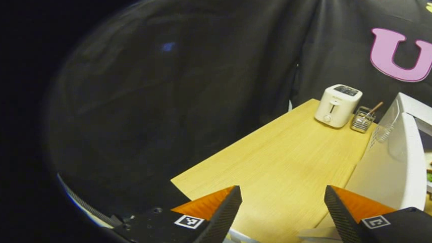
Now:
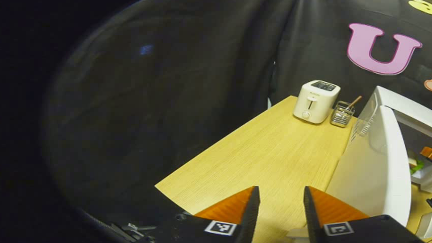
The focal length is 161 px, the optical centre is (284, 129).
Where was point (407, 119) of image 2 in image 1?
[427, 127]
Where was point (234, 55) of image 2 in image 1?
[258, 56]
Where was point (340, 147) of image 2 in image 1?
[358, 153]
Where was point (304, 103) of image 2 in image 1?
[326, 106]
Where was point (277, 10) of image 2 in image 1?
[300, 13]
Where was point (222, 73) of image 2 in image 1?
[246, 73]
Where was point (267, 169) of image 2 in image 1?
[285, 170]
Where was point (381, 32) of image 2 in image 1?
[403, 37]
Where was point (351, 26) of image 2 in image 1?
[373, 30]
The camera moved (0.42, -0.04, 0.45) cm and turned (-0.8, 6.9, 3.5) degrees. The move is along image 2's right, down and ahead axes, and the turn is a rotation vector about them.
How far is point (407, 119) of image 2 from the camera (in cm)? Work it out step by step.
In image 1: (427, 127)
Lens distortion: too large to triangulate
Depth ≈ 28.5 cm
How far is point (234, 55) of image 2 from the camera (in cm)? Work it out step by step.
In image 1: (258, 56)
Lens distortion: too large to triangulate
Depth ≈ 49.8 cm
